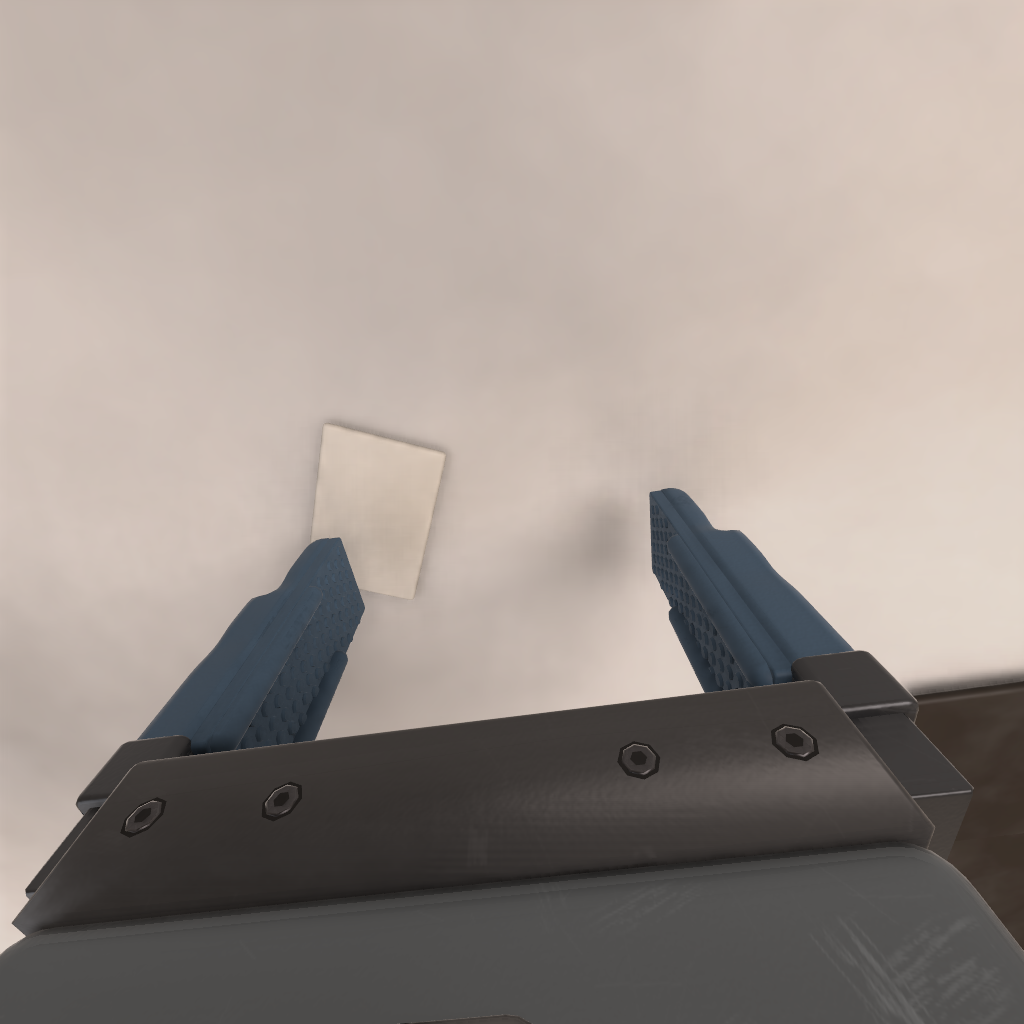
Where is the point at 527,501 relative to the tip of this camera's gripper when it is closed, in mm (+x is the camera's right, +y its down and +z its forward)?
(9, -17, 14)

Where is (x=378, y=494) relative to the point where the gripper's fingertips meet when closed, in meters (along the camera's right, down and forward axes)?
(-0.041, -0.019, 0.009)

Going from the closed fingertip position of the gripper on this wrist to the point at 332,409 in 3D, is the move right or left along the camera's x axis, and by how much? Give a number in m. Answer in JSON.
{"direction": "left", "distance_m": 0.053}

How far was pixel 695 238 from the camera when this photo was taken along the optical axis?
0.440 ft

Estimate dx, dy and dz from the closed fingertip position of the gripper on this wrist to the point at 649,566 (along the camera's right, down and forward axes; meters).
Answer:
(0.055, 0.007, 0.026)

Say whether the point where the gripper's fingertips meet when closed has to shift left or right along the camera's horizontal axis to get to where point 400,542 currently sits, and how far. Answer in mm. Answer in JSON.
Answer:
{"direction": "left", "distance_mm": 35}

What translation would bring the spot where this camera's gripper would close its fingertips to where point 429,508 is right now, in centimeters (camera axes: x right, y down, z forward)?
(-2.4, -1.4, 1.1)

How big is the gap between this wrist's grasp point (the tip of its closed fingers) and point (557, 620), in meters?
0.05

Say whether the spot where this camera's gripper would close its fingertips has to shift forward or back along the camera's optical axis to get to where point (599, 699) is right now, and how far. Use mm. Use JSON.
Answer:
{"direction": "forward", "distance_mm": 54}

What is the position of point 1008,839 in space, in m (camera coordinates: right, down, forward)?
(0.249, 0.164, 0.242)

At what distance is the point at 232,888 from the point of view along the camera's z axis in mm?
50

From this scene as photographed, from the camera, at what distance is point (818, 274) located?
0.455 feet

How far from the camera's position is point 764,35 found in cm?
11.6

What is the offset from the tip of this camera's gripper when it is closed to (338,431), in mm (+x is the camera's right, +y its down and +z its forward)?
(-51, -38, -1)

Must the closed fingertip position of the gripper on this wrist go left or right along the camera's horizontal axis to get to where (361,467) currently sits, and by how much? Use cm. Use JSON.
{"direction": "left", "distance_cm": 4.5}

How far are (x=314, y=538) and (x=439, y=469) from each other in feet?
0.17

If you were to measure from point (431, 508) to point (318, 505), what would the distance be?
0.125 feet

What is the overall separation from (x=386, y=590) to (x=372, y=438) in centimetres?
5.8

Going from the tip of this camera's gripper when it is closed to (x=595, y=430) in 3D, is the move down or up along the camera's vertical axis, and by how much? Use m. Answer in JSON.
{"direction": "up", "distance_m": 0.040}

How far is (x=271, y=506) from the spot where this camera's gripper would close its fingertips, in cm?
8.2
